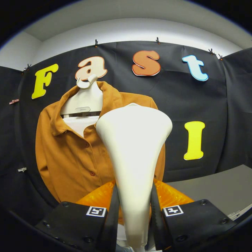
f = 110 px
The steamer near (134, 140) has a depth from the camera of 116 millimetres.
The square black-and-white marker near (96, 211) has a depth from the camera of 59 millimetres.
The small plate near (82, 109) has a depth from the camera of 298 millimetres.
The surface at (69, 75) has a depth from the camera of 769 millimetres.
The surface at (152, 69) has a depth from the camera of 741 millimetres.
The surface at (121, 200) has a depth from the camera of 101 millimetres.
